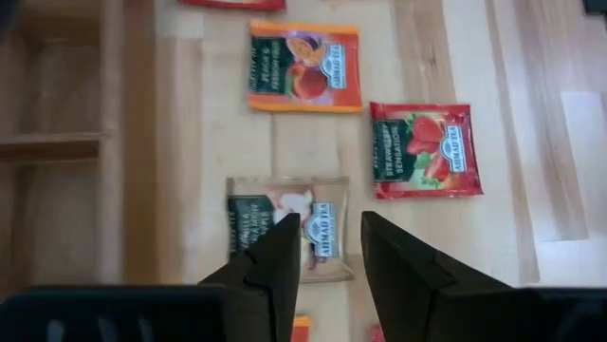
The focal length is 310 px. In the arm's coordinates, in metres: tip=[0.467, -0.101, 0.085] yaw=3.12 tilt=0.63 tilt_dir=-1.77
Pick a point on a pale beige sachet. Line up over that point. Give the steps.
Pale beige sachet: pixel (292, 202)
Going straight down, the gripper lands at: (306, 240)
Error right in the image ≈ -0.009 m
Error up in the image ≈ 0.024 m
Image right, in the arm's axes = (cos(yaw), sin(yaw)) = (cos(3.12), sin(3.12)) = (-1.000, 0.022)
Image up, in the arm's axes = (-sin(yaw), cos(yaw)) = (-0.022, -1.000)
Move = error right × image right + error up × image up = -0.009 × (-1.000, 0.022) + 0.024 × (-0.022, -1.000) = (0.008, -0.024) m
Goal = tip + move = (0.467, -0.101) + (0.008, -0.024) = (0.475, -0.125) m
Distance to move = √(0.008² + (-0.024)²) = 0.025 m
Lined up to begin with (within 0.02 m)? 0.025 ≥ 0.02, so no
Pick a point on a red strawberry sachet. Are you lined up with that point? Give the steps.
Red strawberry sachet: pixel (424, 150)
Going straight down, the gripper lands at: (306, 240)
Error right in the image ≈ 0.079 m
Error up in the image ≈ 0.060 m
Image right, in the arm's axes = (cos(yaw), sin(yaw)) = (cos(3.12), sin(3.12)) = (-1.000, 0.022)
Image up, in the arm's axes = (-sin(yaw), cos(yaw)) = (-0.022, -1.000)
Move = error right × image right + error up × image up = 0.079 × (-1.000, 0.022) + 0.060 × (-0.022, -1.000) = (-0.080, -0.058) m
Goal = tip + move = (0.467, -0.101) + (-0.080, -0.058) = (0.387, -0.159) m
Distance to move = √((-0.080)² + (-0.058)²) = 0.099 m
Lined up (within 0.02 m)? 0.099 ≥ 0.02, so no
